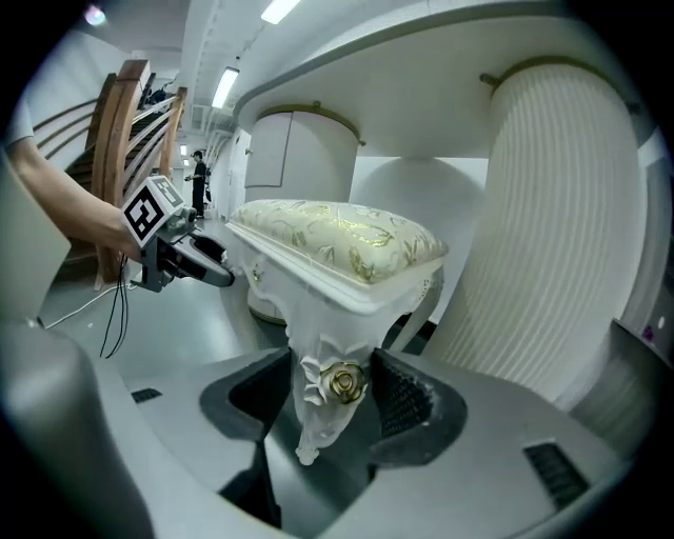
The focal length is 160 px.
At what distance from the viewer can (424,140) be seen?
398mm

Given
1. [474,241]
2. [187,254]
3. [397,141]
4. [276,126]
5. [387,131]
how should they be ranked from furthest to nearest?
[397,141] > [387,131] > [276,126] > [474,241] > [187,254]

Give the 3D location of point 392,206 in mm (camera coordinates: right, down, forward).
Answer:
(259, -284, 678)

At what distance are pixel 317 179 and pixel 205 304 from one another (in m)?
0.69

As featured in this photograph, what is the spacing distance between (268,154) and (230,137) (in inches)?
188.01

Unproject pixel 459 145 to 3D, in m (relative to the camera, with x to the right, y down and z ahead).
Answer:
(0.387, -0.385, 0.345)

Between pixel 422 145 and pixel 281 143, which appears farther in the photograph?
pixel 422 145

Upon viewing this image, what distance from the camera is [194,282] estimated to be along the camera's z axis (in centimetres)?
69.3

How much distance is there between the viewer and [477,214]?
17.50 inches

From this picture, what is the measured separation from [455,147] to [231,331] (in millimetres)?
994

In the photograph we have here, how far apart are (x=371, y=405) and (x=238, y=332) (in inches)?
19.27

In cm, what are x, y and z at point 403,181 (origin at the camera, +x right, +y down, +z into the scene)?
(30.0, -38.5, 61.7)

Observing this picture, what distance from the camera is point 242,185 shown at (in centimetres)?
217.2

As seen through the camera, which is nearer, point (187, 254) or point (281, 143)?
point (187, 254)

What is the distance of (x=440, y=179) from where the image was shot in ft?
1.68

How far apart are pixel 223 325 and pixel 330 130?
2.457ft

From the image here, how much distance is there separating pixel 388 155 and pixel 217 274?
0.77 metres

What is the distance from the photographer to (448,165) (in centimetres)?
48.0

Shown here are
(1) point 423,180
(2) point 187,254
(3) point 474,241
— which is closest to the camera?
(2) point 187,254

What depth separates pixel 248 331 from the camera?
1.682ft

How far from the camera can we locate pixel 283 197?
41.4cm

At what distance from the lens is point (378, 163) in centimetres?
68.3

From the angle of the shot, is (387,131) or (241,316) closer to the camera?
(387,131)
